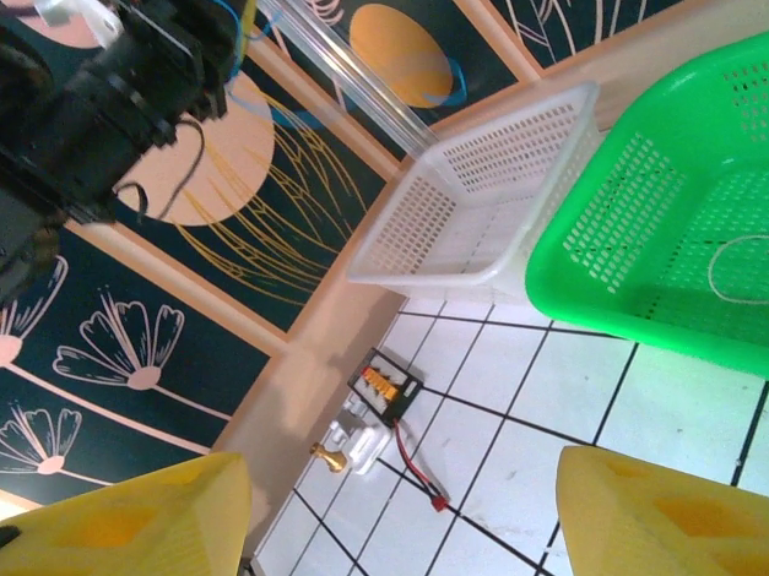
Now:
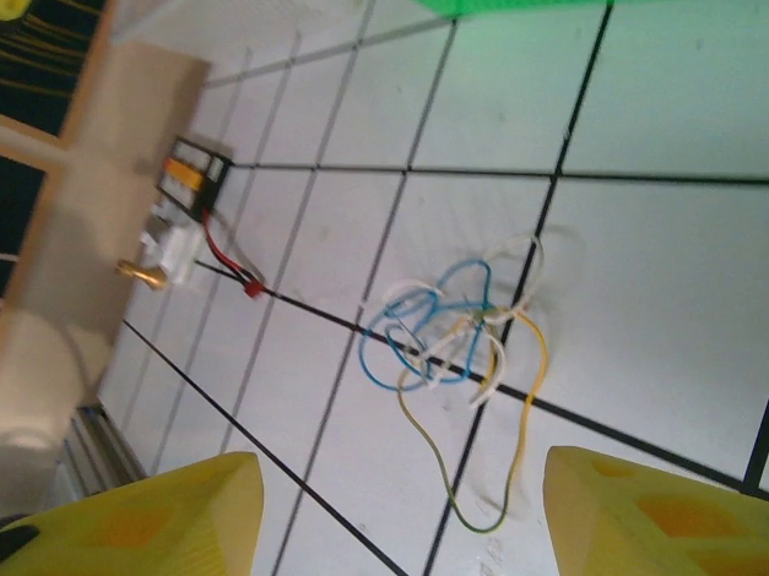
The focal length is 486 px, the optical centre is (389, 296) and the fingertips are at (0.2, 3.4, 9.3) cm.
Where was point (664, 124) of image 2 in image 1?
out of view
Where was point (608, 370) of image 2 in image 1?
out of view
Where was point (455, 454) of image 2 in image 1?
out of view
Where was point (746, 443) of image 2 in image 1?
out of view
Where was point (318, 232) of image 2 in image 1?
[505, 471]
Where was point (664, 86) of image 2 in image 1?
out of view
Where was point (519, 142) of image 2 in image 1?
[695, 455]
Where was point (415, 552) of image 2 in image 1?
out of view
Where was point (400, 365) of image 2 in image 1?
out of view
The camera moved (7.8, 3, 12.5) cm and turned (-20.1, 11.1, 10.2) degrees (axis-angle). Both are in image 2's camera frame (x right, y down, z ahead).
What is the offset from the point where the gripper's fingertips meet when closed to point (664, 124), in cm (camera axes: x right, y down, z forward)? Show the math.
In image 1: out of view, so can't triangulate
Estimated depth ≈ 19.3 cm
Right of the camera = (x - centre x) · depth / focal length = (664 - 389) · 19.3 / 486 = 10.9 cm
Down from the camera = (y - centre y) · depth / focal length = (124 - 296) · 19.3 / 486 = -6.8 cm
From the fingertips = (right, down, depth) - fingertips = (10.9, -6.8, 19.3) - (0.2, 3.4, 9.3) = (10.7, -10.2, 10.0) cm
Is that point where the fingertips would close? no
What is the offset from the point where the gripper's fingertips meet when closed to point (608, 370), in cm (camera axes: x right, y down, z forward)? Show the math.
In image 1: out of view, so can't triangulate
Estimated depth ≈ 18.6 cm
Right of the camera = (x - centre x) · depth / focal length = (608 - 389) · 18.6 / 486 = 8.4 cm
Down from the camera = (y - centre y) · depth / focal length = (370 - 296) · 18.6 / 486 = 2.8 cm
From the fingertips = (right, down, depth) - fingertips = (8.4, 2.8, 18.6) - (0.2, 3.4, 9.3) = (8.2, -0.6, 9.3) cm
Is that point where the fingertips would close? no
